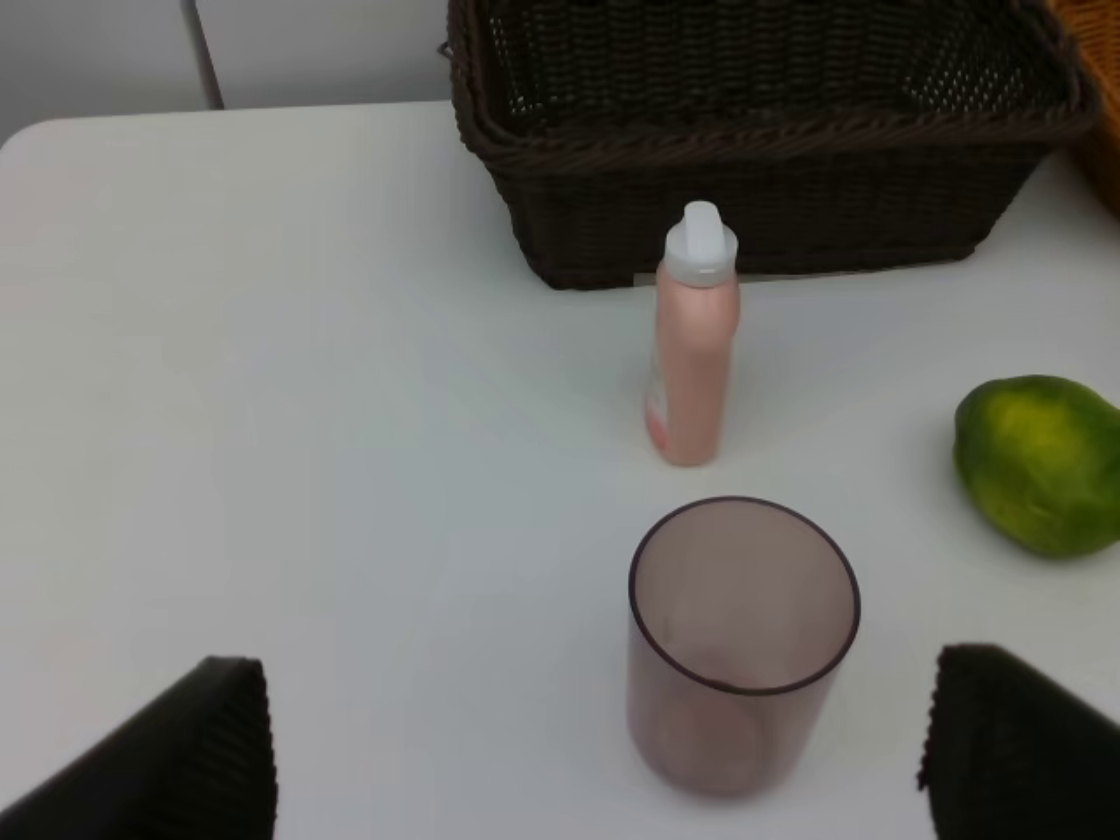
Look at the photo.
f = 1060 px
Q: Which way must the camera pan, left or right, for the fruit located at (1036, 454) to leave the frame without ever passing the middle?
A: left
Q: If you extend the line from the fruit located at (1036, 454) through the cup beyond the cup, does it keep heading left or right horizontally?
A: left
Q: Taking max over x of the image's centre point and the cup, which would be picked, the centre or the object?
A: the object
